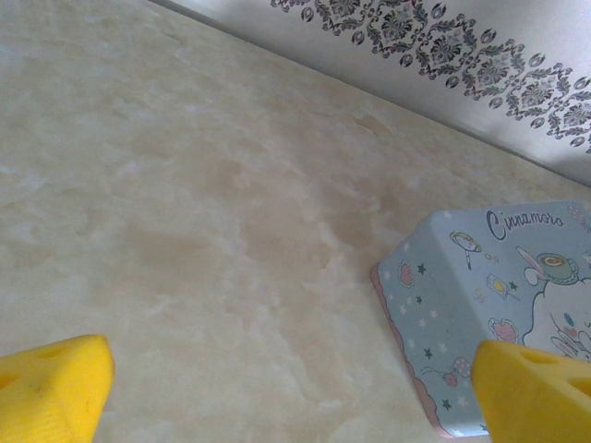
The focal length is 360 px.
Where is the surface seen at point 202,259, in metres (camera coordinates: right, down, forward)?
(-0.059, 0.025, 0.241)

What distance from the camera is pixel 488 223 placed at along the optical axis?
0.781 feet

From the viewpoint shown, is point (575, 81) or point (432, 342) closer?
point (432, 342)

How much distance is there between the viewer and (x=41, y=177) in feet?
0.769

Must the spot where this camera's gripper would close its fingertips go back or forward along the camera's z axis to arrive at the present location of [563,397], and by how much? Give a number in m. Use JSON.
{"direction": "back", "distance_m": 0.028}

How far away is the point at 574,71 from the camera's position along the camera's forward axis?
1.221 feet

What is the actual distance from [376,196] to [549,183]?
0.268m

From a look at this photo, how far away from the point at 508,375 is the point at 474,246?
0.516 ft

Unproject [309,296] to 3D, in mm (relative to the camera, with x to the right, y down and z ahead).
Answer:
(13, 52, 253)

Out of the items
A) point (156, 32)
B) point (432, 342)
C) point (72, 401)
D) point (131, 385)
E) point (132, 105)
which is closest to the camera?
point (72, 401)

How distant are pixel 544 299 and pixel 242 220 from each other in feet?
0.667

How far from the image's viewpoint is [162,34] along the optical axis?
0.352 metres

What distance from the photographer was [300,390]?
0.217 meters

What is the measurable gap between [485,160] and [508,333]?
0.282 metres

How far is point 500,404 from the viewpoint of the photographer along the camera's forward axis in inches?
3.27

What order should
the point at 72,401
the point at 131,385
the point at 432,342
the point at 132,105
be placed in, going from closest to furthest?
the point at 72,401 < the point at 131,385 < the point at 432,342 < the point at 132,105

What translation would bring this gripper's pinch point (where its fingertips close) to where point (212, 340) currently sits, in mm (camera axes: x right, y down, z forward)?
(-49, 36, 123)

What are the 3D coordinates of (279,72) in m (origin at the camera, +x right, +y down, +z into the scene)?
(-0.013, -0.157, 0.380)

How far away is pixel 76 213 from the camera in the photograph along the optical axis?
0.753 feet

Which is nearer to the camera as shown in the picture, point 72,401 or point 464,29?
point 72,401

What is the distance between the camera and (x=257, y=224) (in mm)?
271

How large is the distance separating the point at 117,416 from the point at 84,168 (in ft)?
0.528

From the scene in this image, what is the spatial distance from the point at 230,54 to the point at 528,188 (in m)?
0.368

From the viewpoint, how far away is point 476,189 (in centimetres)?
38.4

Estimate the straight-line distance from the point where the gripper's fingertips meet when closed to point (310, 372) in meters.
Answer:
0.145

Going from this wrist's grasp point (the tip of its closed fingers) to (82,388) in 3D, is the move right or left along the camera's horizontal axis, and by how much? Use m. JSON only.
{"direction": "left", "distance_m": 0.049}
